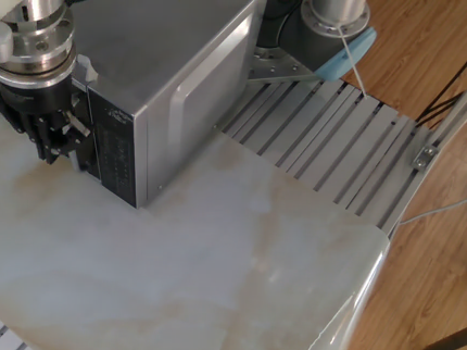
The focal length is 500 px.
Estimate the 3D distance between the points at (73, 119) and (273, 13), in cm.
53.1
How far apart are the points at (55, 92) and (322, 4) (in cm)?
50.7
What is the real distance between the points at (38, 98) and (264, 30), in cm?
59.0
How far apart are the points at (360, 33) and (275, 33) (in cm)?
15.5
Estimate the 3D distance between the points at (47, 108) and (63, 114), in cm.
2.6
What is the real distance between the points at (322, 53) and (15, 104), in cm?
57.8
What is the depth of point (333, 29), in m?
0.826
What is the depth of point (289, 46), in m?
0.920
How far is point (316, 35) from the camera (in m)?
0.845
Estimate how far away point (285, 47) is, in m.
0.933
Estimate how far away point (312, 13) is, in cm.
83.3
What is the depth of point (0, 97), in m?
0.574
